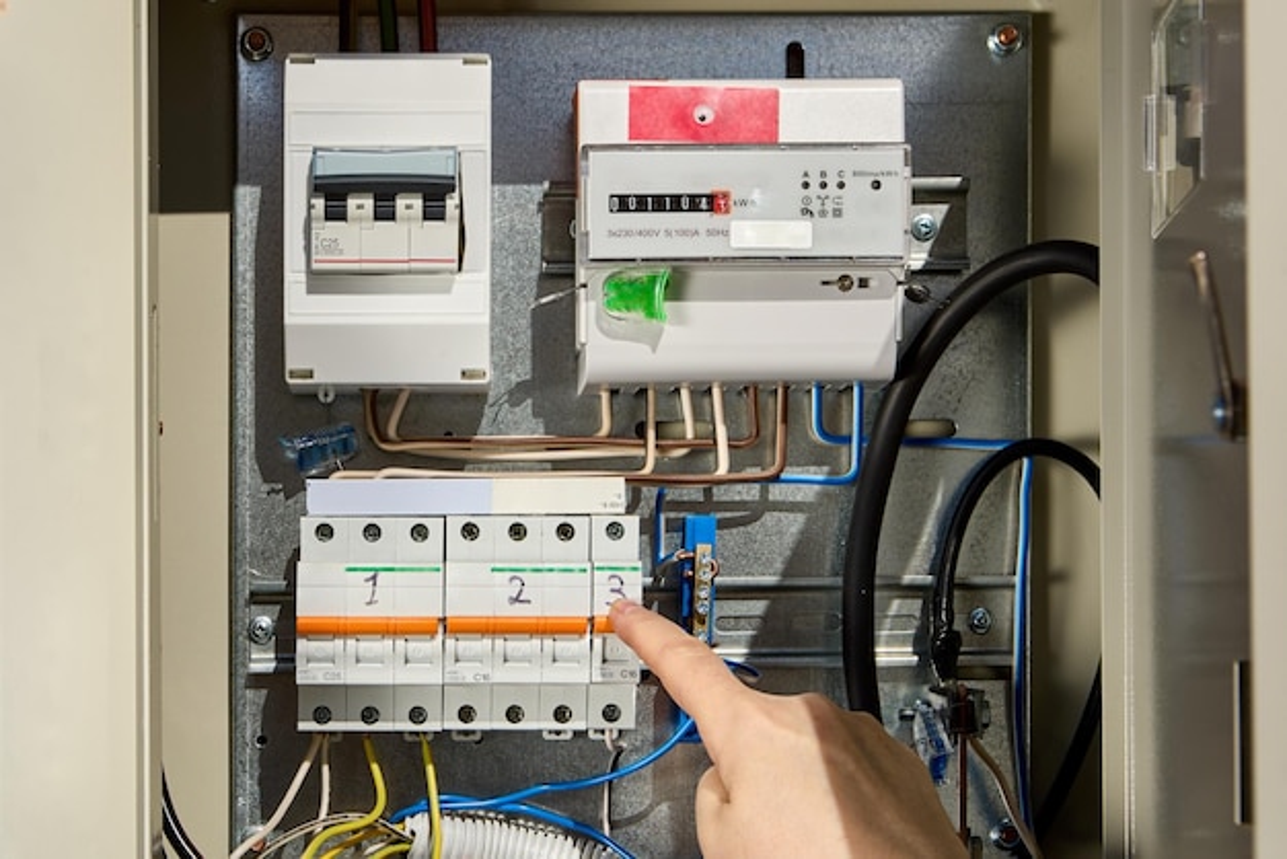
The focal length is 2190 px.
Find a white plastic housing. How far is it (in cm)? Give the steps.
Pixel: (408, 255)
Opposite edges: (387, 383), (391, 58)
Span in pixels = √((391 − 387)² + (383 − 58)²) = 325 px
Real span ≈ 11.6 cm
Depth = focal length × real span ÷ span in pixels = 2190 × 11.6 ÷ 325 = 78.2 cm
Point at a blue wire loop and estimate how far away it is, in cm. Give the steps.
Pixel: (558, 783)
Opposite edges: (391, 820), (691, 726)
Span in pixels = √((691 − 391)² + (820 − 726)²) = 314 px
Real span ≈ 11.8 cm
Depth = focal length × real span ÷ span in pixels = 2190 × 11.8 ÷ 314 = 82.3 cm
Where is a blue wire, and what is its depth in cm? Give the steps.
Pixel: (1018, 648)
Opposite edges: (1022, 816), (1026, 463)
Span in pixels = √((1026 − 1022)² + (816 − 463)²) = 353 px
Real span ≈ 13.4 cm
Depth = focal length × real span ÷ span in pixels = 2190 × 13.4 ÷ 353 = 83.1 cm
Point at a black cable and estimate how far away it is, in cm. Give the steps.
Pixel: (897, 426)
Opposite edges: (852, 705), (1008, 253)
Span in pixels = √((1008 − 852)² + (705 − 253)²) = 478 px
Real span ≈ 17.5 cm
Depth = focal length × real span ÷ span in pixels = 2190 × 17.5 ÷ 478 = 80.2 cm
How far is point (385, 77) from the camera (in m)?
0.783
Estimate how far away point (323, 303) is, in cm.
78.5
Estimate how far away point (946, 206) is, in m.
0.832
